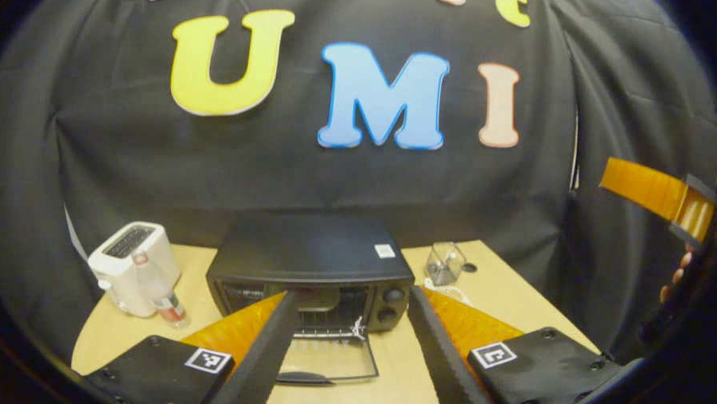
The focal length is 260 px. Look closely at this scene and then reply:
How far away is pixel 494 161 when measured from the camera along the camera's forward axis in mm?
757

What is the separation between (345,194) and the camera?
2.303 feet

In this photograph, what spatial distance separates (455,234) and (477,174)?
24.4cm

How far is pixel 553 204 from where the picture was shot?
2.921ft

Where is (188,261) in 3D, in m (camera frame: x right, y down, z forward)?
(-0.480, 0.207, 0.592)

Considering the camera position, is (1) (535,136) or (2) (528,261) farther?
(2) (528,261)

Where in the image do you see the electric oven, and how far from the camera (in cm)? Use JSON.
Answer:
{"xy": [311, 262], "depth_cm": 40.8}

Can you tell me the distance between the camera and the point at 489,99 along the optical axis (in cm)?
68.2

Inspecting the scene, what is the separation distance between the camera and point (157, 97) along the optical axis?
477mm

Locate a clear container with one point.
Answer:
(445, 262)

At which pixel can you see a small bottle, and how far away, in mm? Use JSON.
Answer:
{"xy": [162, 294], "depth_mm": 335}

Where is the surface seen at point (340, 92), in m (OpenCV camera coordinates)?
(-0.043, -0.320, 0.603)

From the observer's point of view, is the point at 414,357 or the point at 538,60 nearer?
the point at 414,357

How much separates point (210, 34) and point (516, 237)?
134.7cm

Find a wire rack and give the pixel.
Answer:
(325,329)

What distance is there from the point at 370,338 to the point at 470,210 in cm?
57.8

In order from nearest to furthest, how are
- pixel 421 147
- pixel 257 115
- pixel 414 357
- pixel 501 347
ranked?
pixel 501 347
pixel 414 357
pixel 257 115
pixel 421 147

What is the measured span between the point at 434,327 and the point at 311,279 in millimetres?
289

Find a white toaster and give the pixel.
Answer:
[126, 266]

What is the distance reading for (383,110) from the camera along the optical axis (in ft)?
2.106

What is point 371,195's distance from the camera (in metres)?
0.718

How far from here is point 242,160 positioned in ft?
1.990
